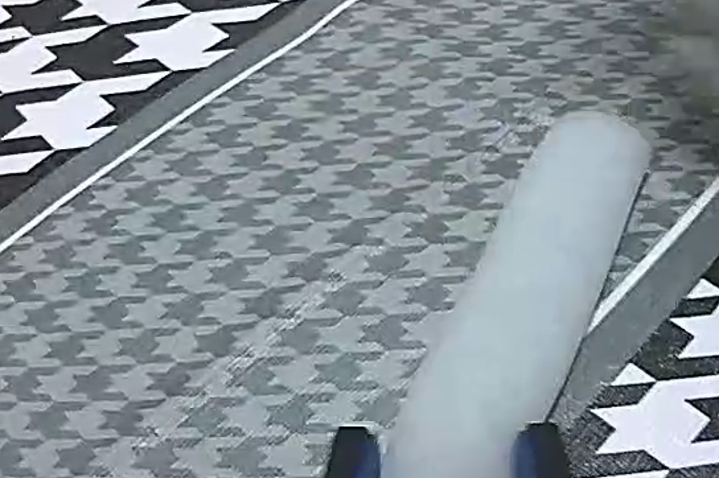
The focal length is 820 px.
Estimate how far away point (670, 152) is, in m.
0.174
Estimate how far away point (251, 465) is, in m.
0.131
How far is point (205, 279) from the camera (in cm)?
15.5
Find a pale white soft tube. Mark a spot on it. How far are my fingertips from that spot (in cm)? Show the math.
Where the fingertips would meet: at (442, 453), depth ≈ 13.1 cm
Pale white soft tube: at (506, 345), depth ≈ 13.4 cm
Forward = object depth - fingertip depth = 13.4 - 13.1 = 0.3 cm
Right of the fingertips ≈ 1.1 cm
Down from the fingertips ≈ -1.8 cm
Total distance = sqrt(forward^2 + right^2 + down^2) = sqrt(0.3^2 + 1.1^2 + (-1.8)^2) = 2.1 cm
